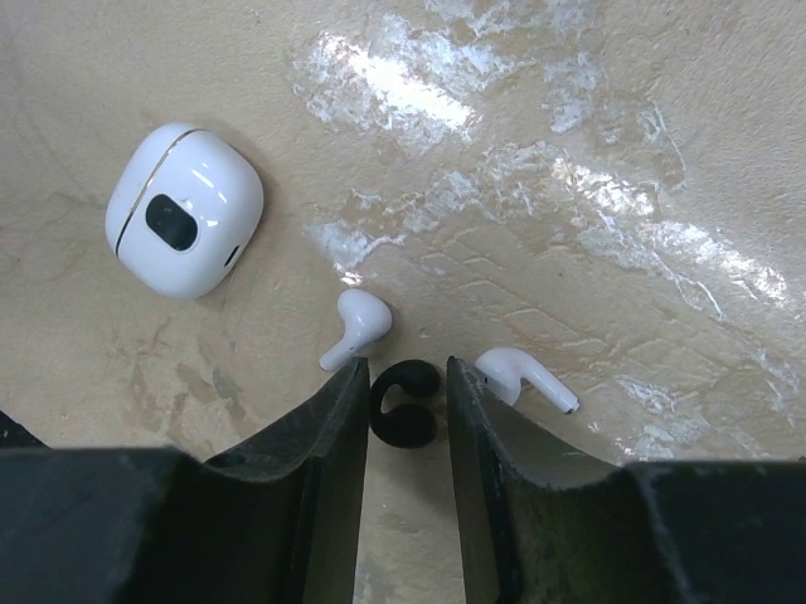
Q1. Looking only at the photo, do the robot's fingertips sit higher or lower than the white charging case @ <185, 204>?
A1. Lower.

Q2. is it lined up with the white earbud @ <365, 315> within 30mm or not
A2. Yes.

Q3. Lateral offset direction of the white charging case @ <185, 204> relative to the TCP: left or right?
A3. Left.

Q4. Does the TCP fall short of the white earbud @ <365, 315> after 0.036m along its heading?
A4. No.

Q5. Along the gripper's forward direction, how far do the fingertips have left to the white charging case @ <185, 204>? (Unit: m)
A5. 0.038m.

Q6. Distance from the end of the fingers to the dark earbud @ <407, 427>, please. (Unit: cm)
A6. 2.1cm.

